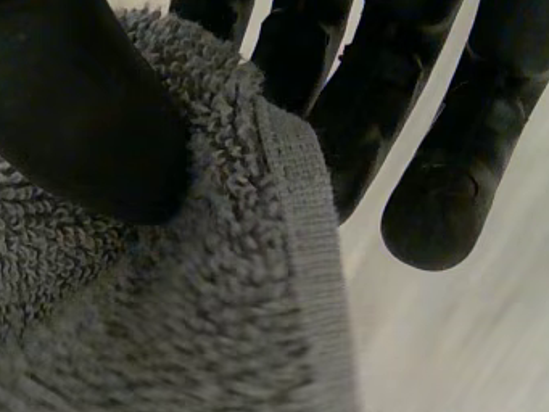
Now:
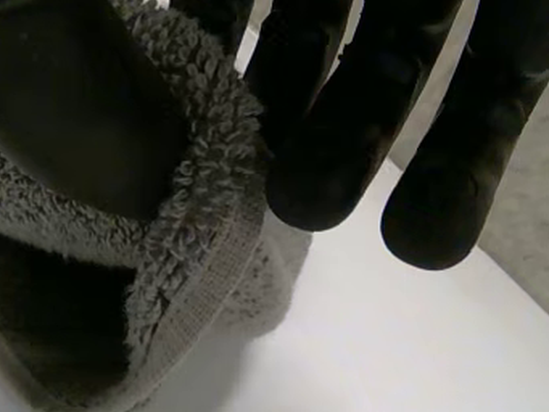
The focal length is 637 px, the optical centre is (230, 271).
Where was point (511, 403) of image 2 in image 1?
out of view
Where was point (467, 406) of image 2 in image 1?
out of view
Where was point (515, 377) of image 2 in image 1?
out of view
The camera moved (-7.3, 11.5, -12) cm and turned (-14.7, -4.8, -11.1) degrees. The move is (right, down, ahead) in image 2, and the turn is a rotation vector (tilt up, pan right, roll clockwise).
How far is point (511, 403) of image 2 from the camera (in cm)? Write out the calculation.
Same point in image 1: out of view, so can't triangulate
Depth: about 42.3 cm
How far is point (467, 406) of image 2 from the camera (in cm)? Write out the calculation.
Same point in image 1: out of view, so can't triangulate
Depth: about 37.9 cm
